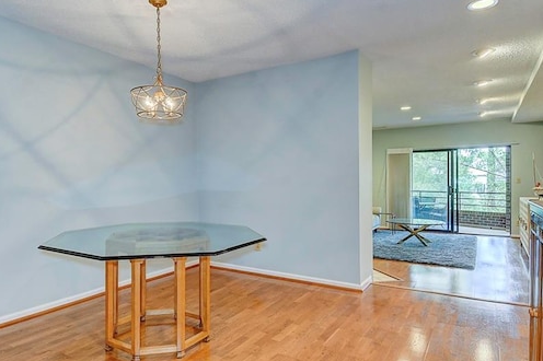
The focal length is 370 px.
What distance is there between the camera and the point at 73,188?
3354 mm

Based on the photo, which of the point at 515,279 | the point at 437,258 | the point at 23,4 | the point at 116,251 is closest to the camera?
the point at 116,251

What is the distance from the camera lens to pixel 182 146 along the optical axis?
4.73 meters

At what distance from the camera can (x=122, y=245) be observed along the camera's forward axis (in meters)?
2.21

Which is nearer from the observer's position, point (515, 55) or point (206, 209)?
point (515, 55)

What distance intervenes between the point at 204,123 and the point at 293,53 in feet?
5.39

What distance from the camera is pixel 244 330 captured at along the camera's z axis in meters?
2.86

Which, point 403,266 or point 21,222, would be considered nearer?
point 21,222

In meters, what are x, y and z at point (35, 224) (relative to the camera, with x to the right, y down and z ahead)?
(-2.04, 0.38, 3.01)

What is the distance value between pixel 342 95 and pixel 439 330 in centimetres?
234

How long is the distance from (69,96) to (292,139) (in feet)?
7.76

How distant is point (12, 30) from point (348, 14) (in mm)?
2747

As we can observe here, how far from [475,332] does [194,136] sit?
3736mm

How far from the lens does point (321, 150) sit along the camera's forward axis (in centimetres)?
408

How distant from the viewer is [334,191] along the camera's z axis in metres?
4.00

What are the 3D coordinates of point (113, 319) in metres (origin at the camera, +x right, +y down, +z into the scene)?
(-1.11, 0.98, 2.49)

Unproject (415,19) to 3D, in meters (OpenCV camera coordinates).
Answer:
(1.17, -1.33, 3.13)

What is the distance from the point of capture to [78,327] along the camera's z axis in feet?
9.23

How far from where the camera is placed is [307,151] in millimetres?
4173

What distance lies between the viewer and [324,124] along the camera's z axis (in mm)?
4051

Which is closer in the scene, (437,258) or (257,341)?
(257,341)

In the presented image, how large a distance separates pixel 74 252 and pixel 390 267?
4097 millimetres

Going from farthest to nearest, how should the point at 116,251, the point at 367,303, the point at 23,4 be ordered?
the point at 367,303, the point at 23,4, the point at 116,251
